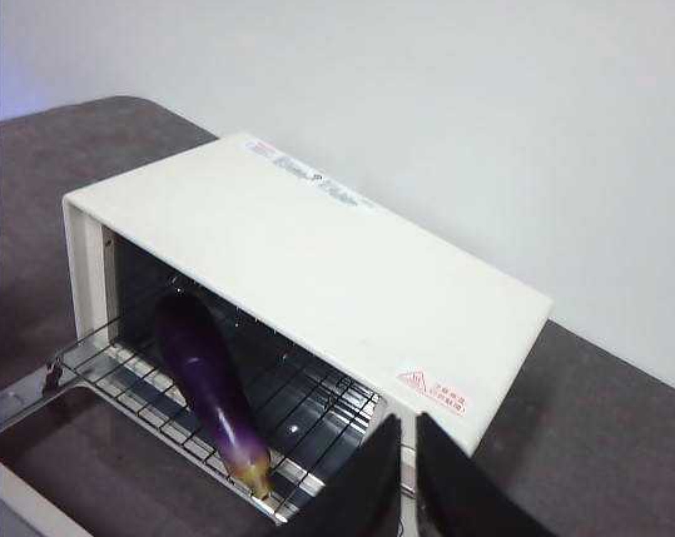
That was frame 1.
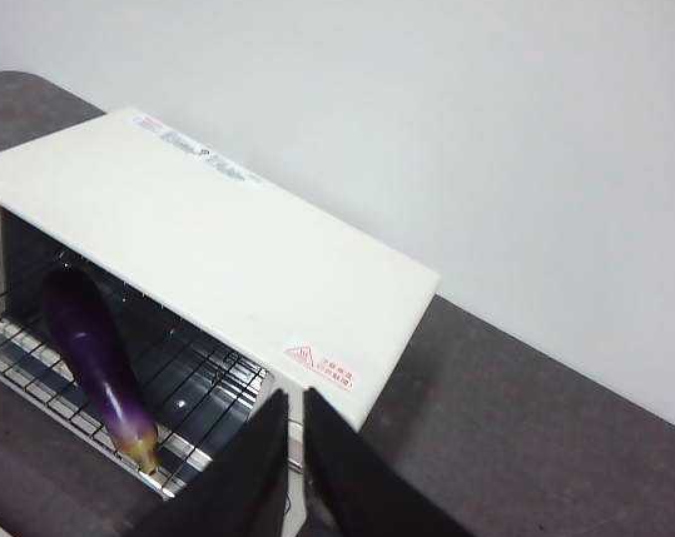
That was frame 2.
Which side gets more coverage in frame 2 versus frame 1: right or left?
right
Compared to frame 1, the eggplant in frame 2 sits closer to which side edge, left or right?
left
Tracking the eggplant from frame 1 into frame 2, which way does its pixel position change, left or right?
left
